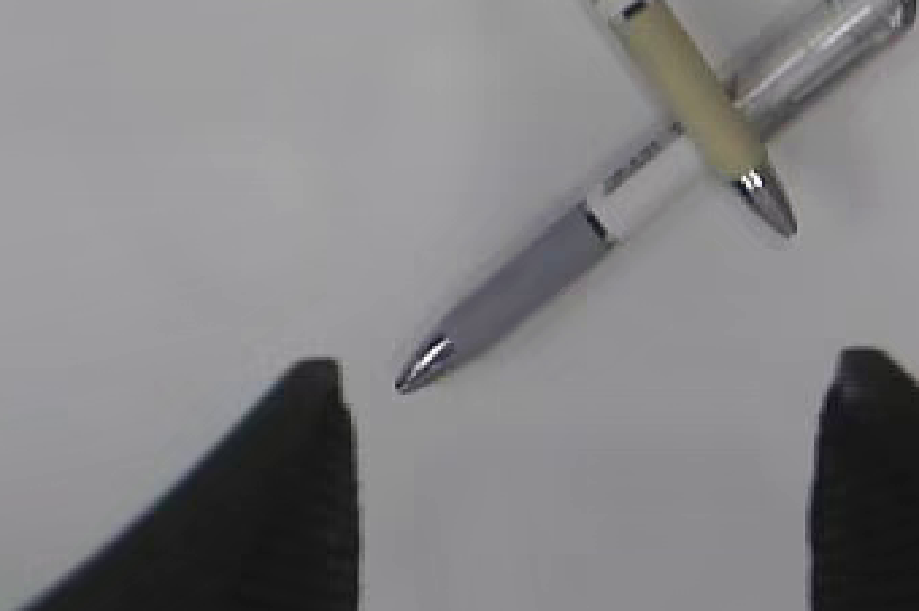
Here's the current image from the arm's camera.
Is the gripper pointing at the grey pen near 866,14 tightly enough, meaning within 30 millimeters?
Options: No | Yes
No
Advance the TCP 400 millimeters along its approach direction: would it remain short of the grey pen near 866,14?
Options: Yes | No
No
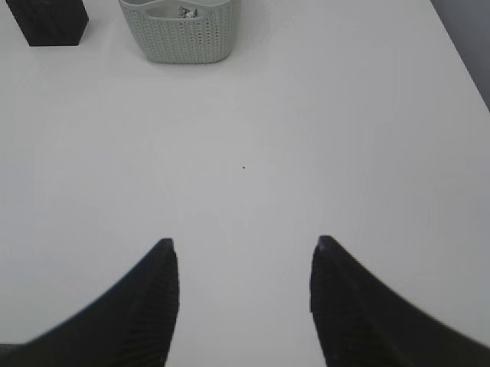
Advance the TCP 300 millimeters along its approach direction: would it remain short of the basket near 171,38?
Options: No | Yes
Yes
